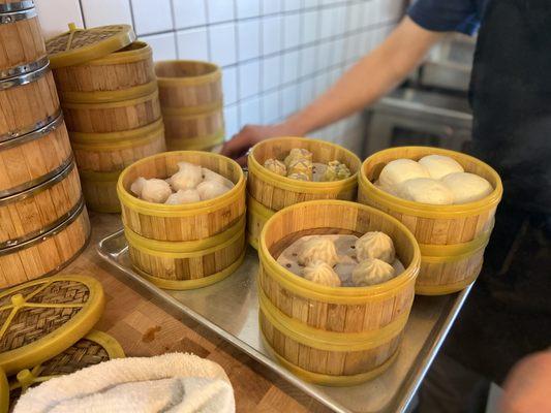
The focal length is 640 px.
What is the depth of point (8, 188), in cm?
74.1
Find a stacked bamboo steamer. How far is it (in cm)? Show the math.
Pixel: (106, 105)
Endpoints: (98, 27), (117, 211)
Apparent size = sqrt((117 - 98)**2 + (211 - 27)**2) = 185 px
Real size ~ 25.6 cm
Distance from the camera = focal length * real size / apparent size = 640 * 25.6 / 185 = 88.6 cm
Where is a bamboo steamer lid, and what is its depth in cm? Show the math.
Pixel: (67, 362)
Endpoints: (0, 406), (115, 340)
Apparent size = sqrt((115 - 0)**2 + (406 - 340)**2) = 133 px
Real size ~ 14.5 cm
Distance from the camera = focal length * real size / apparent size = 640 * 14.5 / 133 = 69.8 cm
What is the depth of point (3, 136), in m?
0.720
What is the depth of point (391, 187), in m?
0.797
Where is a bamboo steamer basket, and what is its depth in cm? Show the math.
Pixel: (333, 312)
Endpoints: (323, 200), (343, 384)
Apparent size = sqrt((343 - 323)**2 + (384 - 200)**2) = 185 px
Real size ~ 19.4 cm
Distance from the camera = focal length * real size / apparent size = 640 * 19.4 / 185 = 67.1 cm
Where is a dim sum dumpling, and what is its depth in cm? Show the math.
Pixel: (426, 191)
Endpoints: (398, 187), (453, 196)
Apparent size = sqrt((453 - 398)**2 + (196 - 187)**2) = 56 px
Real size ~ 6.6 cm
Distance from the camera = focal length * real size / apparent size = 640 * 6.6 / 56 = 75.4 cm
